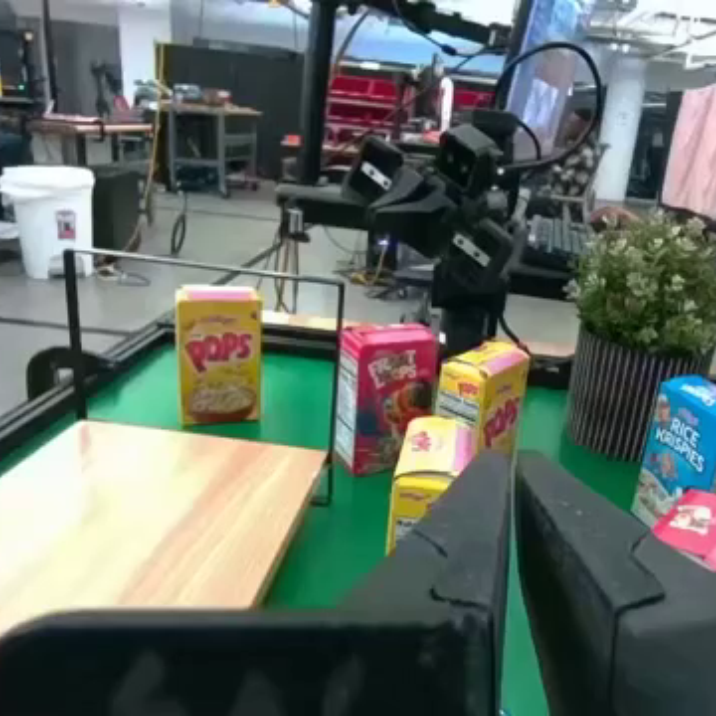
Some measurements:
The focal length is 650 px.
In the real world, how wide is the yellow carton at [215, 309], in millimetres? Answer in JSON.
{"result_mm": 71}

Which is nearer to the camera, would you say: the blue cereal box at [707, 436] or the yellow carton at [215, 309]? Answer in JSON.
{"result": "blue cereal box"}

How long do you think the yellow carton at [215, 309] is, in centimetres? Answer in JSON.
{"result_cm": 12.9}

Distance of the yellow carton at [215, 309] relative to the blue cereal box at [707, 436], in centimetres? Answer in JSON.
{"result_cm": 42.2}

